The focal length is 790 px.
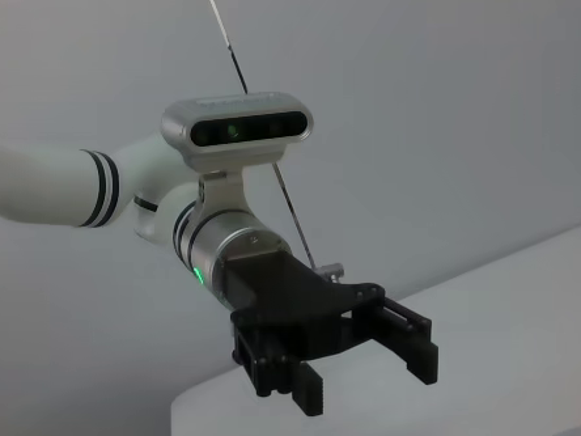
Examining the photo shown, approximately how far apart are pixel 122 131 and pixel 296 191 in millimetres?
200

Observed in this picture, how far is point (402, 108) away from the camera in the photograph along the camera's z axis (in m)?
0.870

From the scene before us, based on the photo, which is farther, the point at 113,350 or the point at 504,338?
the point at 113,350

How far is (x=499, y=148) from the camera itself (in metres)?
0.892

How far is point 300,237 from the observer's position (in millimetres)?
890

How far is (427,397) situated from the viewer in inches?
25.86

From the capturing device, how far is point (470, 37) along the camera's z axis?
0.860 metres

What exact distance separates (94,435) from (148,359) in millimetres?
105

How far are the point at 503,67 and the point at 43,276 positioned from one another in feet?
1.794

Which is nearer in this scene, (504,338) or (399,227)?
(504,338)

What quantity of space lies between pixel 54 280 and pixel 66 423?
0.164 m

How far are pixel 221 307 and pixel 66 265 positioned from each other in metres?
0.176

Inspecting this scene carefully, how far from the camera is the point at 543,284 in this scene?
802mm

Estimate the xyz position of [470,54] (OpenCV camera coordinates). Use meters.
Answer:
(0.194, -0.177, 0.865)

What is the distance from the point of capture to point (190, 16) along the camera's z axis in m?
0.818

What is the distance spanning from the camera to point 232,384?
849 millimetres

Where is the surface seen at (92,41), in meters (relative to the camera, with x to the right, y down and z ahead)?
(-0.204, -0.182, 0.811)

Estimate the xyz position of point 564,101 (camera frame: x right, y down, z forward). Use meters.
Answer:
(0.302, -0.129, 0.887)

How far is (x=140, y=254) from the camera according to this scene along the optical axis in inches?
34.04

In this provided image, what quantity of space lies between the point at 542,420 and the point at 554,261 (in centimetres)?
33.0
